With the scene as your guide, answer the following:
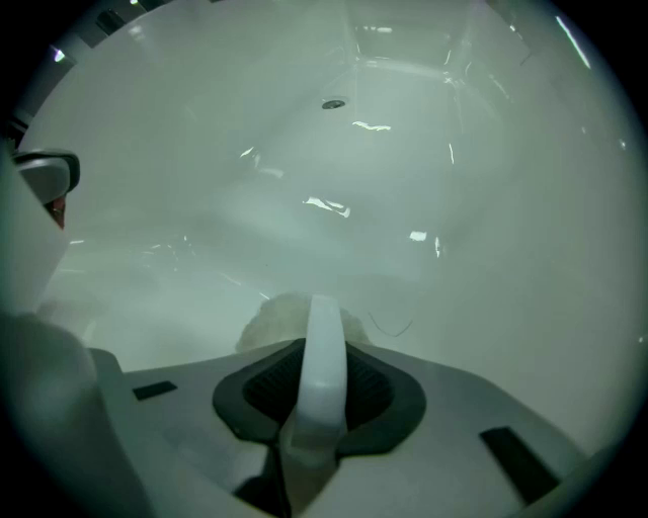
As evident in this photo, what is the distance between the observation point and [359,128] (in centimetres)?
25.2

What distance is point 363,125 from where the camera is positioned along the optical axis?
0.252 m
